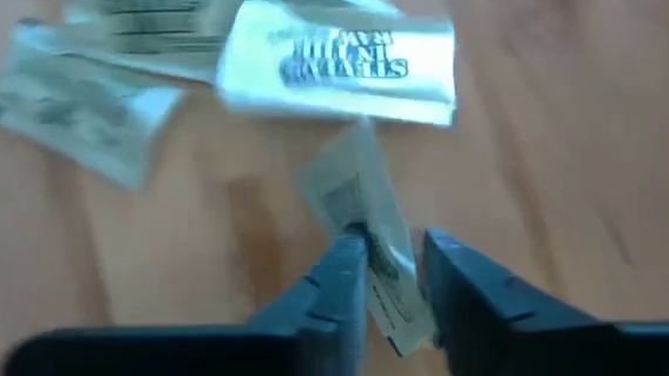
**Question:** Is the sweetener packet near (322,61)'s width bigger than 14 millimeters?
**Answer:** Yes

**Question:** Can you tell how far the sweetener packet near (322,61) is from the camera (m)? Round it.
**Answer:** Depth: 0.09 meters.

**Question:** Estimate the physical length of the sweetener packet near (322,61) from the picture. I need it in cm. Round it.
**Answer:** It measures roughly 5 centimeters.

